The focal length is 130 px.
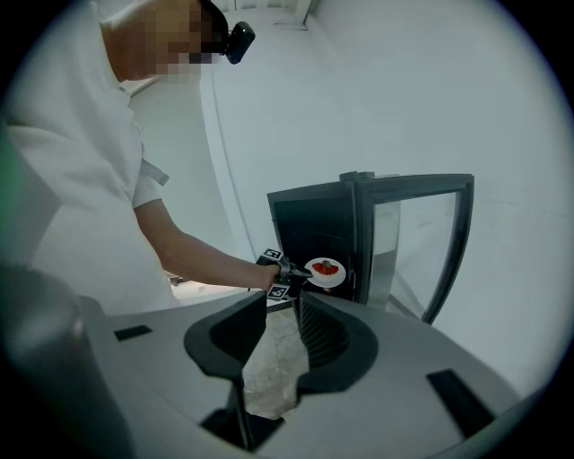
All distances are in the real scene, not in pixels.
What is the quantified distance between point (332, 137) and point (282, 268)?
88.0cm

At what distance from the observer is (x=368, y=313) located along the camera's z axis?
6.6 centimetres

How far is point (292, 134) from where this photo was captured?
76.5cm

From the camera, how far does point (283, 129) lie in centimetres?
75.2

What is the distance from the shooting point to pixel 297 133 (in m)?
0.765

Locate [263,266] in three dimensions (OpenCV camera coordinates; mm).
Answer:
(-71, 114, 378)

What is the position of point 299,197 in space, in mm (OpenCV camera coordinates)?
(34, -92, 411)

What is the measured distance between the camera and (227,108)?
67.7cm

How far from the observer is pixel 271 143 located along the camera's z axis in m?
0.772

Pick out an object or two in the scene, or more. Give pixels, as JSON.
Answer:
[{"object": "plate", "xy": [325, 272]}, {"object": "fridge", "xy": [319, 225]}]

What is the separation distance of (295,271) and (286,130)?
2.719 ft

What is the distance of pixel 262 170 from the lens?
2.674 ft

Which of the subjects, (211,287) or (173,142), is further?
(211,287)

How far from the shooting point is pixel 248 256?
3.185 feet

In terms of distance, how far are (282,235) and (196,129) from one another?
0.980 meters

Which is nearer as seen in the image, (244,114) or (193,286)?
(244,114)

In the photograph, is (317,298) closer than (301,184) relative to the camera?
Yes

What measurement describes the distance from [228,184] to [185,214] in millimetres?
436
